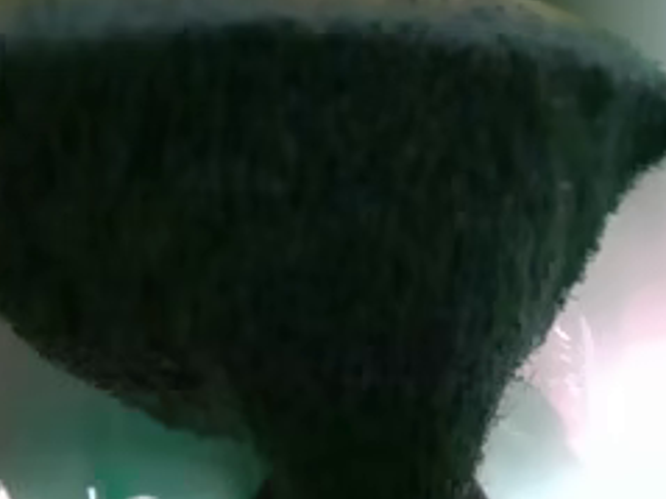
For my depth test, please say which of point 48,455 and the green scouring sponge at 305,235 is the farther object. The more distant is point 48,455.
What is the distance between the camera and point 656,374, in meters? Estimated at 0.109 m.
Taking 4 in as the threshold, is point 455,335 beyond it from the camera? No
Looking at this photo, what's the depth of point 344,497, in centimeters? About 7.6 cm from the camera.
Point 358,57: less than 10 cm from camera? Yes
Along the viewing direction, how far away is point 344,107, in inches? Depth: 2.8 in.
